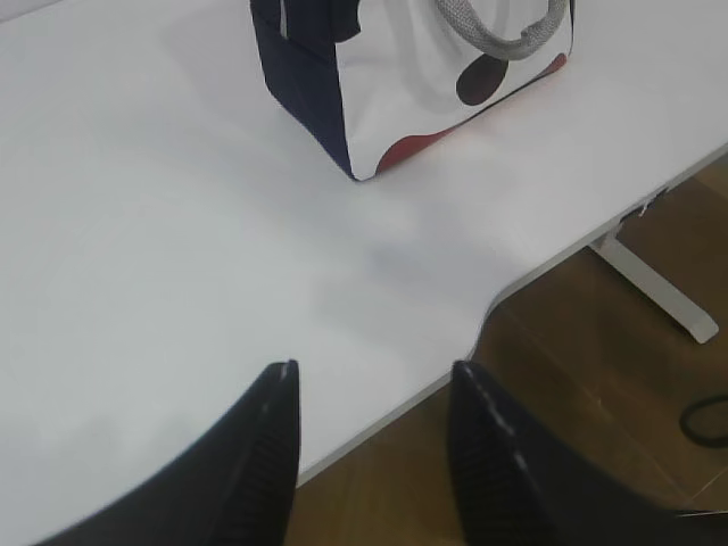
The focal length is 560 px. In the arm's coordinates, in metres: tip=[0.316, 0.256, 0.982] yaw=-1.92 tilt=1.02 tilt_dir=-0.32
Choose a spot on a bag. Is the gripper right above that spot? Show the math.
Bag: pixel (380, 76)
Going straight down, the gripper lands: below the image
Error right in the image ≈ 0.000 m
Error up in the image ≈ 0.269 m
Image right, in the arm's axes = (cos(yaw), sin(yaw)) = (cos(-1.92), sin(-1.92)) = (-0.342, -0.940)
Image up, in the arm's axes = (-sin(yaw), cos(yaw)) = (0.940, -0.342)
Move = error right * image right + error up * image up = 0.000 * (-0.342, -0.940) + 0.269 * (0.940, -0.342) = (0.253, -0.092) m
Target = tip + move = (0.316, 0.256) + (0.253, -0.092) = (0.569, 0.164) m
Distance to move = sqrt(0.253^2 + (-0.092)^2) = 0.269 m
Lined up (within 0.02 m)? 0.269 >= 0.02, so no
